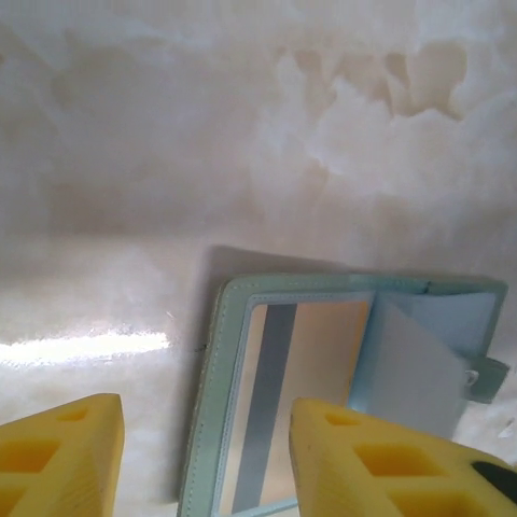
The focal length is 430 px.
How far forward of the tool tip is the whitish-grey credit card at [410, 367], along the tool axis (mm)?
65 millimeters
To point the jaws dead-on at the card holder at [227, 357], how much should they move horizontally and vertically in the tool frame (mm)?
right 7 millimeters; down 24 millimeters
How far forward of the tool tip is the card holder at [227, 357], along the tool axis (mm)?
51 millimeters
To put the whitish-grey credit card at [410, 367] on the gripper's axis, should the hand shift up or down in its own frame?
down
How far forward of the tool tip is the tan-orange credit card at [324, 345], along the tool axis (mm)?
66 millimeters
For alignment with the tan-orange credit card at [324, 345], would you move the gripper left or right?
right
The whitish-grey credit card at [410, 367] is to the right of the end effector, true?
yes
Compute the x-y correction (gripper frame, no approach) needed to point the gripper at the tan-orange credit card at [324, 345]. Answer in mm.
right 46 millimeters; down 30 millimeters
